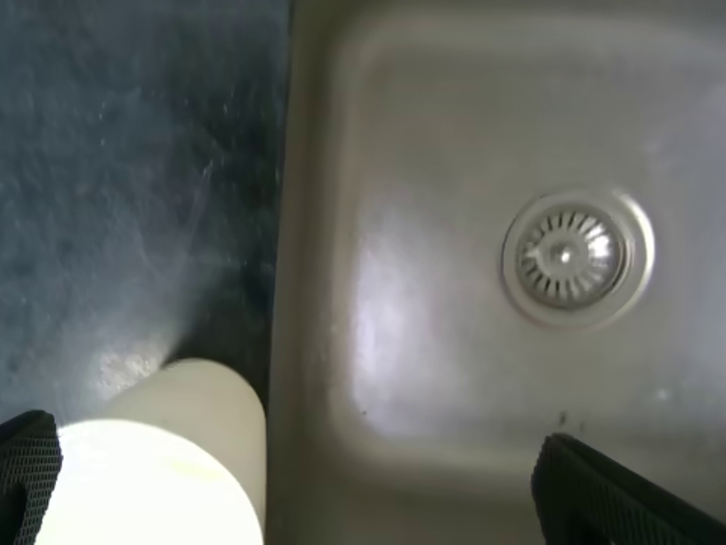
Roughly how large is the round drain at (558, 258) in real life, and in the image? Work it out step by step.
Actual size ≈ 12.0 cm
Edge pixels: (502, 258), (652, 258)
Size in the image = 652 - 502 = 150 px
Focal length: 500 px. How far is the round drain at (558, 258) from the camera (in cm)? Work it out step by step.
Depth = focal length * actual size / size in the image = 500 * 12.0 / 150 = 40.0 cm
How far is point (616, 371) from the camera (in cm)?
41.4
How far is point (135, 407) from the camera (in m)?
0.146
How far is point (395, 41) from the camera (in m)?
0.362
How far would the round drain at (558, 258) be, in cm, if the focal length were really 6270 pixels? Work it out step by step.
Depth = focal length * actual size / size in the image = 6270 * 12.0 / 150 = 501.6 cm
